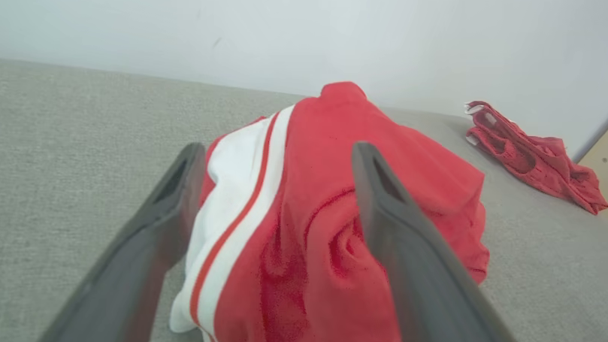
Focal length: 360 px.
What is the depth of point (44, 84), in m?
0.30
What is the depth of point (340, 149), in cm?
17.3
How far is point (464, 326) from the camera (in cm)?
6.1
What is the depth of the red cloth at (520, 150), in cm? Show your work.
Actual size: about 17.6 cm
Edges: (473, 127), (598, 188)
Size in pixels = sqrt((598 - 473)^2 + (188 - 127)^2) = 139 px
Distance = focal length * actual size / size in pixels = 360 * 17.6 / 139 = 45.6 cm
